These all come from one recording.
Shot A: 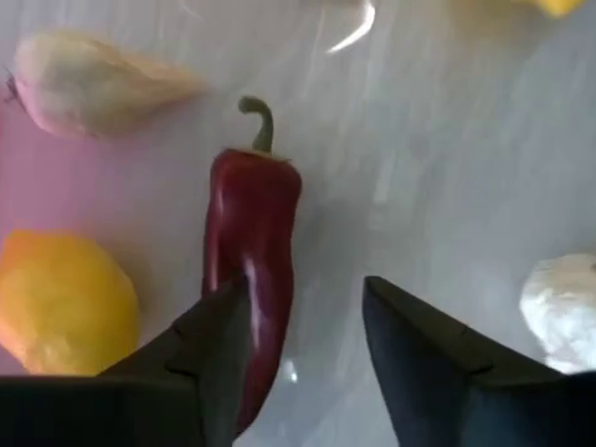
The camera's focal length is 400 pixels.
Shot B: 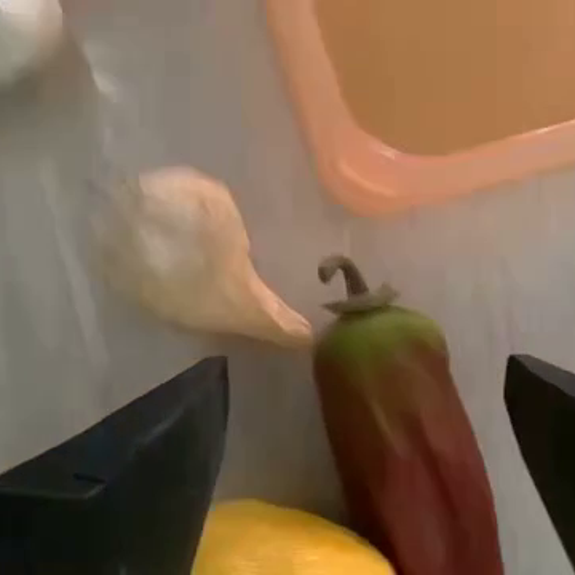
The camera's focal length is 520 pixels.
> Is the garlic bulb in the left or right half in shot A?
left
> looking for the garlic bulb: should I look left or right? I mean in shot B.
left
